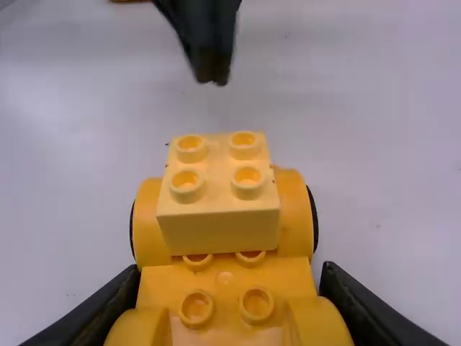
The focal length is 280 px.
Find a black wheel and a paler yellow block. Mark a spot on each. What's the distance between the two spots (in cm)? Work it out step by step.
Black wheel: pixel (315, 220), depth: about 9.4 cm
Paler yellow block: pixel (220, 231), depth: about 7.4 cm
Offset across the image: about 3.1 cm
Depth offset = 9.4 - 7.4 = 2.0 cm
Total distance = sqrt(offset across the image^2 + depth offset^2) = sqrt(3.1^2 + 2.0^2) = 3.7 cm
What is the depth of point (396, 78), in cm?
18.5
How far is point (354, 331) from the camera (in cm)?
6.8
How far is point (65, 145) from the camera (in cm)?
15.9
